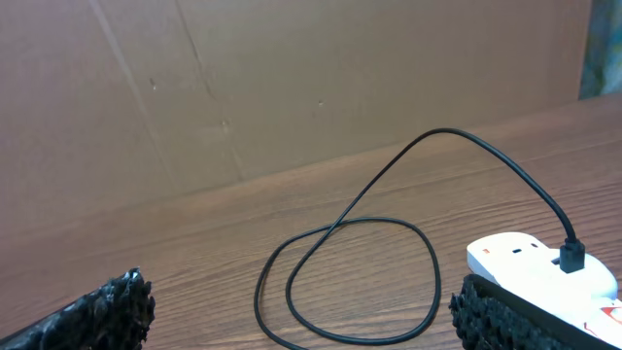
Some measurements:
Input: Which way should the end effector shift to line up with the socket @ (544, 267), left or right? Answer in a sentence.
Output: To line up with the socket @ (544, 267), the gripper must shift right.
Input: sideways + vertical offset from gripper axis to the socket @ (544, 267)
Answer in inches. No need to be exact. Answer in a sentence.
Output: In the gripper's own frame, pointing the fingers straight at the socket @ (544, 267) calls for a shift of 7 inches to the right and 3 inches down.
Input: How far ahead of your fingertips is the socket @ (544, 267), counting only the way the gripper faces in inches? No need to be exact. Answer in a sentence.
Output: Projected onto the approach axis, the distance from the fingertips to the socket @ (544, 267) comes to 4 inches.
